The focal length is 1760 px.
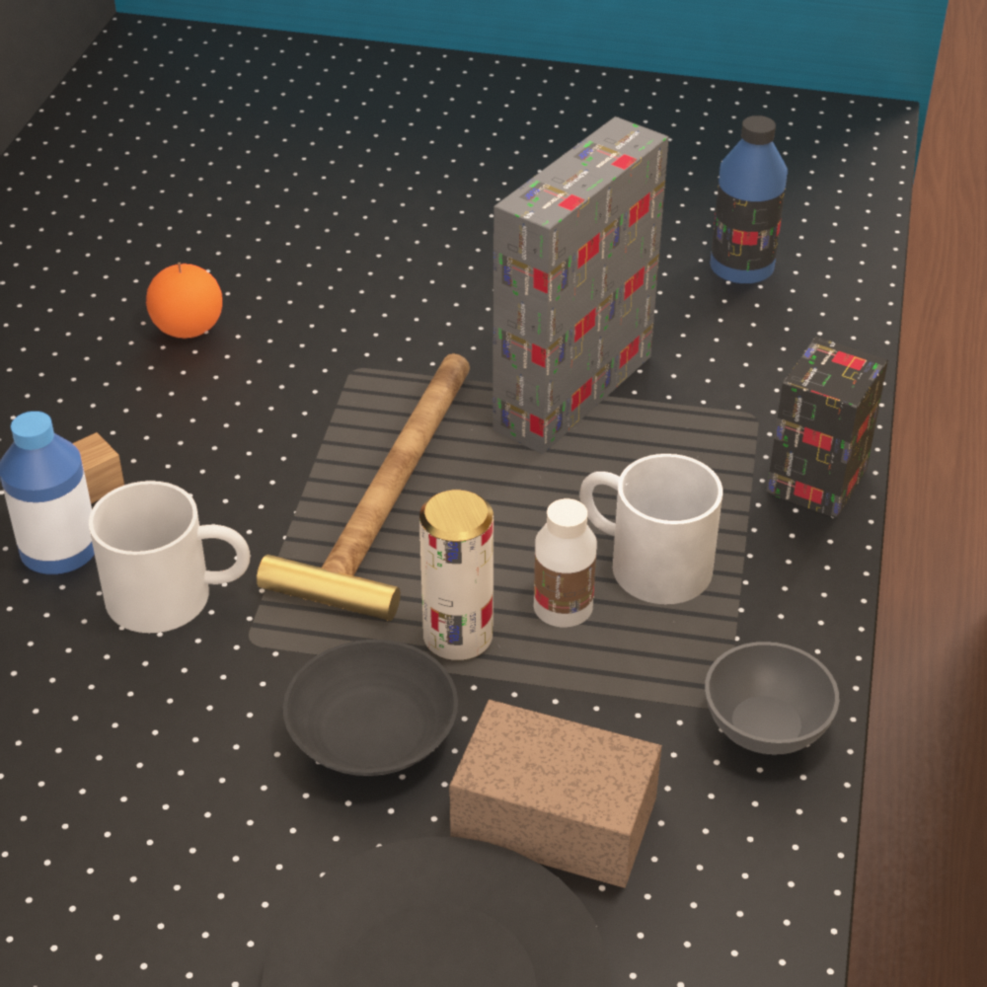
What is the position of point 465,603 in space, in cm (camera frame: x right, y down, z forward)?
(-2.1, 8.1, 128.7)

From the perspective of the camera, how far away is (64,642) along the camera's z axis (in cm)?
134.7

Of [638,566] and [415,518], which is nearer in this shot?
[638,566]

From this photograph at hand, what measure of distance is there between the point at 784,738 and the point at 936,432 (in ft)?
5.08

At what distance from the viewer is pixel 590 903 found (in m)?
1.17

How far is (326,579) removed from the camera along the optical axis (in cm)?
136.0

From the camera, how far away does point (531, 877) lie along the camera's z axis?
117.3 cm

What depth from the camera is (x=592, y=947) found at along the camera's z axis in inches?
44.62

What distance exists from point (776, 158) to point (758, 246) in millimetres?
87

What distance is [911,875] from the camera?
2.11 metres

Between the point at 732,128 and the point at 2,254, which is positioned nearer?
the point at 2,254

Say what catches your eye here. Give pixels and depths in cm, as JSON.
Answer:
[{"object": "hammer", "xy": [369, 515], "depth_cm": 141.6}, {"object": "block", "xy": [100, 466], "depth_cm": 144.6}]

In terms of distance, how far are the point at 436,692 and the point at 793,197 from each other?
2.531ft

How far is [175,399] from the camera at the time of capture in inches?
61.54

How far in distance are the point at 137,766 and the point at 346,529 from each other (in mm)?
262

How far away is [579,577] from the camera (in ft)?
4.35

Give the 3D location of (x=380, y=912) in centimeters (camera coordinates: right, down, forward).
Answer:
(-7.5, 27.7, 116.1)

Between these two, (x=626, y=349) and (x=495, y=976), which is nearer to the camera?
(x=495, y=976)
